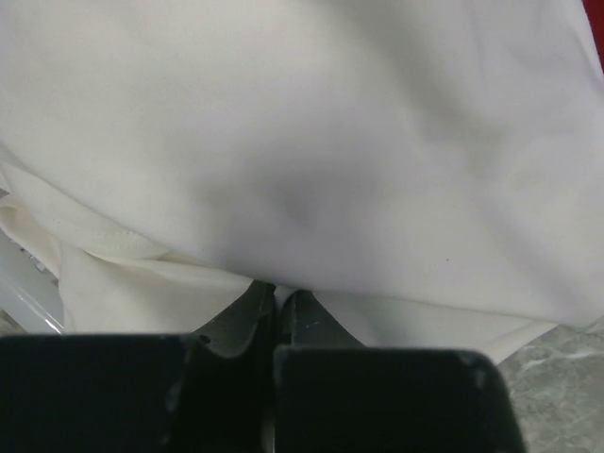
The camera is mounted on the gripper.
### So how far away from us is the surface at x=422, y=391 in this picture in inches?
1.2 inches or so.

### i need the depth for the surface at x=429, y=282
Answer in inches.
5.0 inches.

### Does the surface at x=455, y=272 sit beyond the 9 inches mark from the camera?
Nope

### From the camera, how far is the surface at x=532, y=354 in inches?
I'd estimate 11.9 inches.

### Camera distance of the surface at x=167, y=92 in inches?
Somewhere near 4.2 inches.

### What is the distance between the camera and the surface at x=528, y=69 in inches?
About 4.7 inches from the camera.

### How far away from the viewer does the surface at x=215, y=55 sit in inches?
It's 4.1 inches away.

